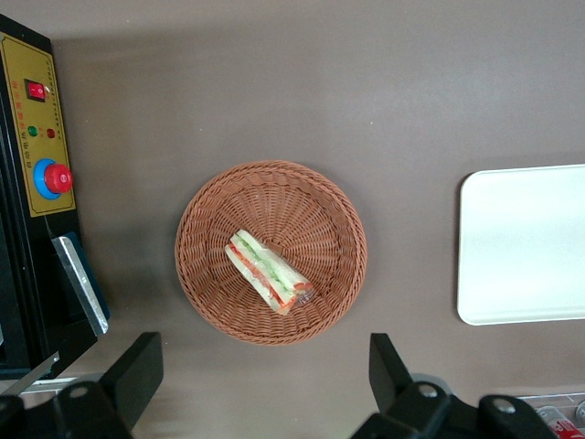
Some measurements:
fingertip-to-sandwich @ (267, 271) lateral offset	left: 25 mm
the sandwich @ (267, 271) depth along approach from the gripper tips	337 mm
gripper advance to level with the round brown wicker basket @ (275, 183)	406 mm
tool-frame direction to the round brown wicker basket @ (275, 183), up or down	up
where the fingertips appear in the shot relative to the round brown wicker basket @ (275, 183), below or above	below
